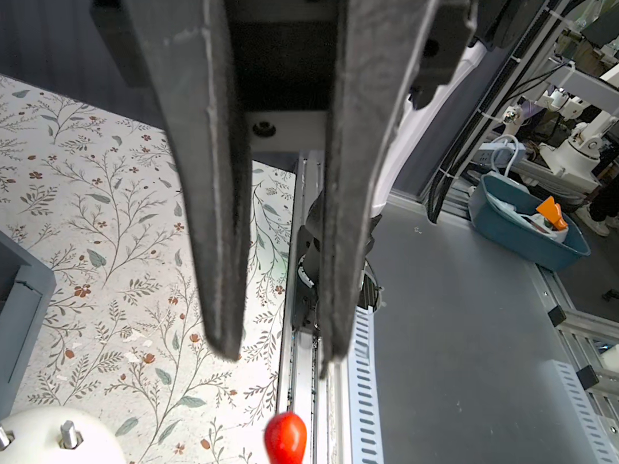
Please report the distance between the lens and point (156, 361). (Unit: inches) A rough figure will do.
16 inches.

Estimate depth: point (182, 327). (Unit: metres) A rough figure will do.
0.45 metres.

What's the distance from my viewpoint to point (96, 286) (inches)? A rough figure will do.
18 inches.

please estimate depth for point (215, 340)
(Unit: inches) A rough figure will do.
3 inches.

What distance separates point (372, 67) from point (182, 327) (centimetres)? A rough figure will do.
43 centimetres.

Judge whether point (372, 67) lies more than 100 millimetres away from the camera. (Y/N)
N.

